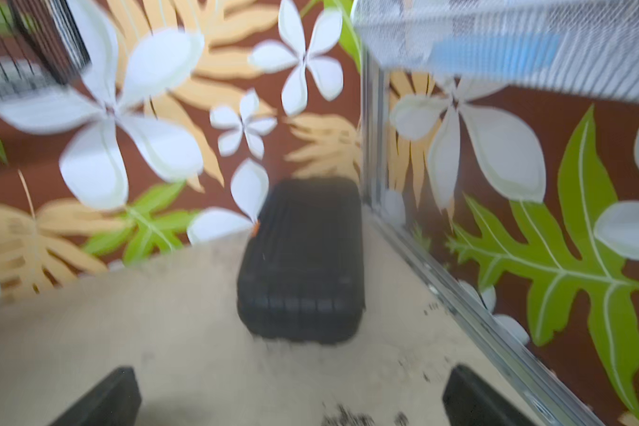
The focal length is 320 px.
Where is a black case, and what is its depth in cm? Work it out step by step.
Position in the image: (302, 264)
Opposite edges: (242, 260), (363, 260)
Size in the image = 363 - 242 = 121 px
Real size ≈ 14.1 cm
Distance from the camera = focal length × real size / size in the image = 320 × 14.1 / 121 = 37.3 cm
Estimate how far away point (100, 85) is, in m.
0.399
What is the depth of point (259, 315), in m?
0.337
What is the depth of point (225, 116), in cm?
46.7
